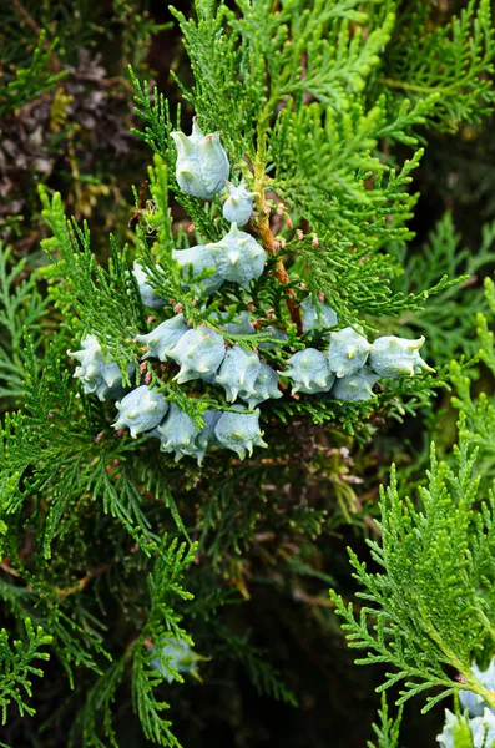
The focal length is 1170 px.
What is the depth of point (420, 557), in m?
0.297
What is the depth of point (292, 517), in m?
0.375
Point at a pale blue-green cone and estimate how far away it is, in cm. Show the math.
Pixel: (200, 163)
Opposite edges: (193, 119), (210, 198)
Size in the image = √((210 - 193)² + (198 - 119)²) = 81 px
Physical size ≈ 2.0 cm
Distance = focal length × physical size / size in the image = 1170 × 2.0 / 81 = 28.9 cm
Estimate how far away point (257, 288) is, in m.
0.306
